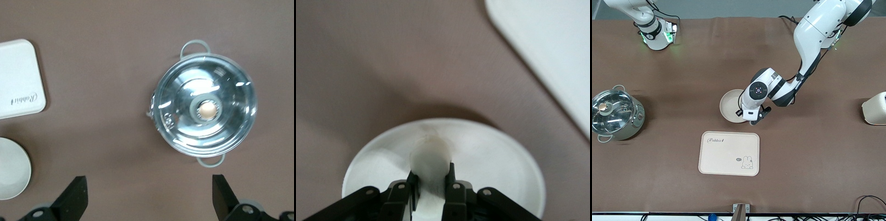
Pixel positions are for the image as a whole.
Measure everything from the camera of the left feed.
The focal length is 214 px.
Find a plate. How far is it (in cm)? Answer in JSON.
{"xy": [6, 169], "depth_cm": 66.1}
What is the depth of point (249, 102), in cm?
50.3
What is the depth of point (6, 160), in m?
0.657
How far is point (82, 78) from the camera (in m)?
0.627
